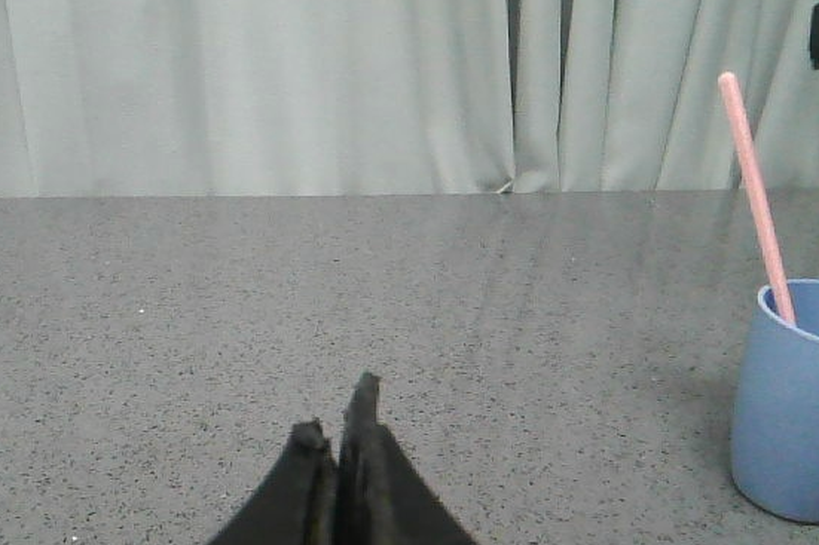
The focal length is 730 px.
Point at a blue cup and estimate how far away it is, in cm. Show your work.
Pixel: (779, 406)
Opposite edges: (777, 312), (777, 514)
Size in pixels = 514 - 312 = 202 px
Actual size ~ 10.3 cm
Depth = focal length * actual size / size in pixels = 730 * 10.3 / 202 = 37.2 cm
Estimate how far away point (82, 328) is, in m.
0.528
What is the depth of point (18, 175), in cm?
77.1
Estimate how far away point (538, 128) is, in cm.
81.1
